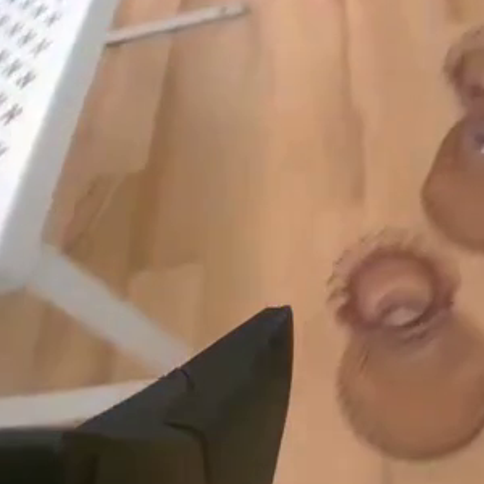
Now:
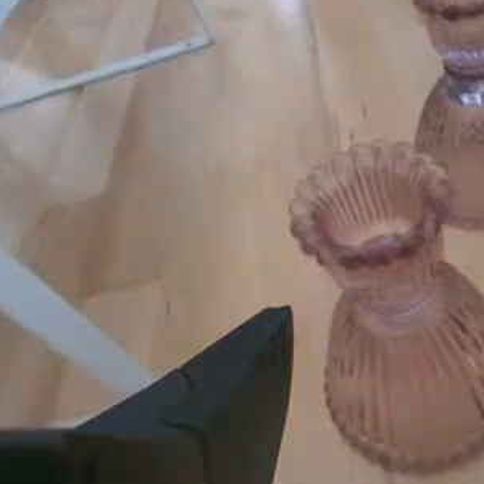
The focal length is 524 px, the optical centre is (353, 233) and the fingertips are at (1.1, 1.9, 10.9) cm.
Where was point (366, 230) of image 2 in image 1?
[383, 291]
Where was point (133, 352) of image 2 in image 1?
[175, 332]
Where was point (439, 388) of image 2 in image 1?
[435, 394]
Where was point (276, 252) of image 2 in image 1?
[301, 248]
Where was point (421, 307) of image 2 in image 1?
[424, 345]
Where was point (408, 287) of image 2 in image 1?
[415, 337]
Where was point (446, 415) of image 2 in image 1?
[437, 421]
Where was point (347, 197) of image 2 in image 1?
[372, 270]
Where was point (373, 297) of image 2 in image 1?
[385, 347]
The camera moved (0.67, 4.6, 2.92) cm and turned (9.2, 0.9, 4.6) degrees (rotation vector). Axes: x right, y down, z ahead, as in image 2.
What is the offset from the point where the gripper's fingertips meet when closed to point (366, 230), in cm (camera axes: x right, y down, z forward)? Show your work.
In image 1: (383, 291)
Lens distortion: small
Corrected for the turn = (383, 291) rotated by (-9.2, -0.9, -4.6) degrees = (384, 376)
Disparity in y = 376 - 230 = 146 px
Pixels from centre = 376 - 233 = 143 px
Depth = (focal length · move down - pixels from centre · move ahead) / disparity = (524 · 4.6 - 143 · 2.92) / 146 = (2410.4 - 417.56) / 146 = 1992.84 / 146 = 13.6 cm
Right of the camera = (x - centre x) · depth / focal length = (366 - 353) · 13.6 / 524 = 0.3 cm
Down from the camera = (y - centre y) · depth / focal length = (230 - 233) · 13.6 / 524 = -0.1 cm
Offset = (right, down, depth) - fingertips = (0.3, -0.1, 13.6) - (1.1, 1.9, 10.9) = (-0.8, -2.0, 2.7) cm
Would the fingertips close on that exact spot? no
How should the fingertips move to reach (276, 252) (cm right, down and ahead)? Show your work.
In image 1: (301, 248)
Lens distortion: small
Corrected for the turn = (301, 248) rotated by (-9.2, -0.9, -4.6) degrees = (296, 338)
Disparity in y = 338 - 252 = 86 px
Pixels from centre = 338 - 233 = 105 px
Depth = (focal length · move down - pixels from centre · move ahead) / disparity = (524 · 4.6 - 105 · 2.92) / 86 = (2410.4 - 306.6) / 86 = 2103.8 / 86 = 24.5 cm
Right of the camera = (x - centre x) · depth / focal length = (276 - 353) · 24.5 / 524 = -3.6 cm
Down from the camera = (y - centre y) · depth / focal length = (252 - 233) · 24.5 / 524 = 0.9 cm
Offset = (right, down, depth) - fingertips = (-3.6, 0.9, 24.5) - (1.1, 1.9, 10.9) = (-4.7, -1.0, 13.6) cm
Would the fingertips close on that exact spot? no
